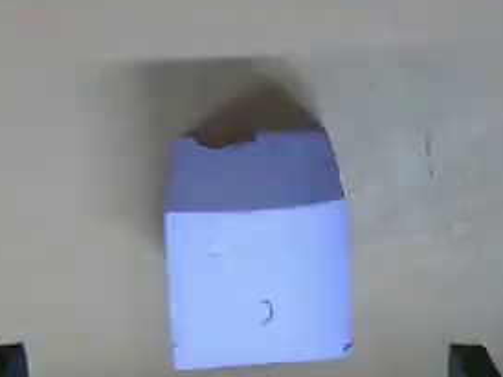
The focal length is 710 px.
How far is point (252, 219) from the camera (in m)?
0.214
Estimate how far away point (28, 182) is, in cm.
27.2
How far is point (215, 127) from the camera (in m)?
0.272
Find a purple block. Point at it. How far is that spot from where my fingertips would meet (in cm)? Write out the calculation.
Where the fingertips would meet: at (244, 350), depth ~ 15.6 cm
Purple block: at (257, 252), depth ~ 21.8 cm
Forward = object depth - fingertip depth = 21.8 - 15.6 = 6.2 cm
Right of the fingertips ~ 0.1 cm
Down from the fingertips ~ -0.8 cm
Straight-line distance = sqrt(forward**2 + right**2 + down**2) = sqrt(6.2**2 + 0.1**2 + (-0.8)**2) = 6.3 cm
